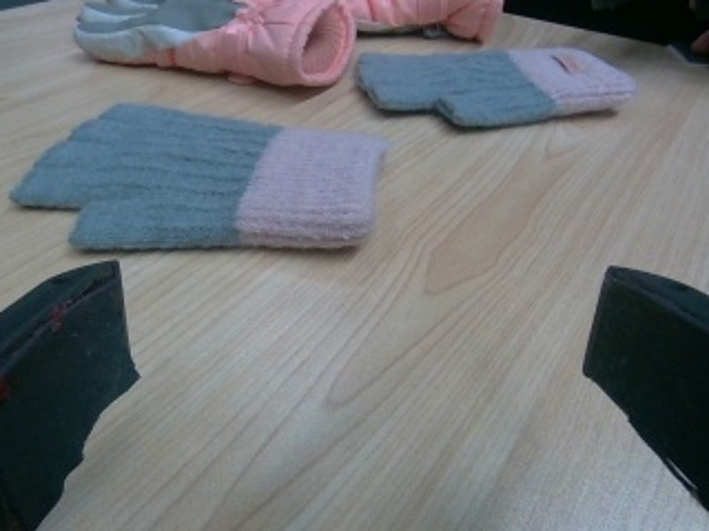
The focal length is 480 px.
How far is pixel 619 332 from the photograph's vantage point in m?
0.087

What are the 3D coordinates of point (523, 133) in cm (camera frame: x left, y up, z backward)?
(-9.4, 7.4, -27.7)

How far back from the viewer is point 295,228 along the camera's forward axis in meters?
0.186

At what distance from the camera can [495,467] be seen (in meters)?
0.130

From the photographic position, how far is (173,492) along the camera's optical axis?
0.382 ft

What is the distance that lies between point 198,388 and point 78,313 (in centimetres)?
7.1

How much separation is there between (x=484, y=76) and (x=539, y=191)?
0.111 m

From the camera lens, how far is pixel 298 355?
152mm

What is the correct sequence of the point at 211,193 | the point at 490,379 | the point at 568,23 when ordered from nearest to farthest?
the point at 490,379 → the point at 211,193 → the point at 568,23

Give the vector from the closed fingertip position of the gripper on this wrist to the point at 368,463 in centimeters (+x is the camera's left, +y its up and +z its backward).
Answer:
(-0.4, -4.5, -1.3)

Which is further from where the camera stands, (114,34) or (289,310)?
(114,34)

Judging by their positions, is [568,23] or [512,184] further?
[568,23]

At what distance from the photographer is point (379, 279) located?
0.180 meters

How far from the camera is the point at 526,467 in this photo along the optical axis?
131mm

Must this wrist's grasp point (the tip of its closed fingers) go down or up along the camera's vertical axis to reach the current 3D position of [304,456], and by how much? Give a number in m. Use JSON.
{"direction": "down", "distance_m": 0.043}

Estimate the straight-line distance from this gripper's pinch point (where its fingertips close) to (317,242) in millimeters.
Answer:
75

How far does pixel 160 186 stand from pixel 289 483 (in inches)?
5.44

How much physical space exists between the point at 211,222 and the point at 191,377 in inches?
2.62

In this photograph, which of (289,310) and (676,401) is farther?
(289,310)

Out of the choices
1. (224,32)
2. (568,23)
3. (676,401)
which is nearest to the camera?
(676,401)

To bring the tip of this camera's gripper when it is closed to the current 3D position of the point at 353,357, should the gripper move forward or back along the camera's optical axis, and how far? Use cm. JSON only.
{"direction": "forward", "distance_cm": 3.9}

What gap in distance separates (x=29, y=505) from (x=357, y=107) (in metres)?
0.267

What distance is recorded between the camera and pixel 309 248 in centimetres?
19.1

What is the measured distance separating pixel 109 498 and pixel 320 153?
0.160 meters

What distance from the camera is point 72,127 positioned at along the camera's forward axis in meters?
0.253

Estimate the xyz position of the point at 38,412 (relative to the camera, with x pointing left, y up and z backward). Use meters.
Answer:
(0.045, -0.021, -0.064)

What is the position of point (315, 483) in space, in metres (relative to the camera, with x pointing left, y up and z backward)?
(0.010, -0.056, -0.122)
